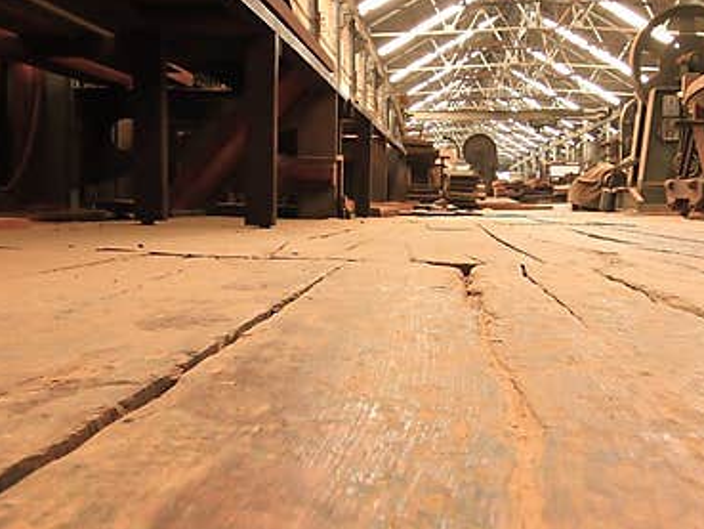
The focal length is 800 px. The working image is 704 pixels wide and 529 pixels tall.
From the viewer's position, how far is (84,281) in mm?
1444

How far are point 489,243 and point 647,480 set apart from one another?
2.61 metres

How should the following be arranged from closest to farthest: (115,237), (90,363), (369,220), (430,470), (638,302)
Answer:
(430,470) < (90,363) < (638,302) < (115,237) < (369,220)

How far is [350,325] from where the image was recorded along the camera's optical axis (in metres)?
1.02

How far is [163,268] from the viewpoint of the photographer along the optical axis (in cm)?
171

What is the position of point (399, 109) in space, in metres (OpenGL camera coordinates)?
(1.37, 4.15, -21.54)

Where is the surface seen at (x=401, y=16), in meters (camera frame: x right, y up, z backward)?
(1.20, 5.60, -18.10)

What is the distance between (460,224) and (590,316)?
4.18 m

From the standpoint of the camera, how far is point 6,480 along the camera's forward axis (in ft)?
1.51

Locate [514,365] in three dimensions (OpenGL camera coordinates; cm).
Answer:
(16, -10, -78)

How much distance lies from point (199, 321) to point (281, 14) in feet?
9.53

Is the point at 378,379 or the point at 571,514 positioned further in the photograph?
the point at 378,379

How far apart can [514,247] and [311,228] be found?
1.36 m

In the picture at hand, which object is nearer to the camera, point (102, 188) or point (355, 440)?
point (355, 440)

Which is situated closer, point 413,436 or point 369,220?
point 413,436

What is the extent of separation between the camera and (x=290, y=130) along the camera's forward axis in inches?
213

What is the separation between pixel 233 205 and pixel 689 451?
590 centimetres

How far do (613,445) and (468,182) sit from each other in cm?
1127

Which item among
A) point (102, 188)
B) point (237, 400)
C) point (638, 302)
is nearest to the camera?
point (237, 400)

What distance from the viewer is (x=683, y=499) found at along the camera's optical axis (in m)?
0.43

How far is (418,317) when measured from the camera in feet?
3.57

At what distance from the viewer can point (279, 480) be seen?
0.47 metres

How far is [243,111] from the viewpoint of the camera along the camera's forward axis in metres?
4.00
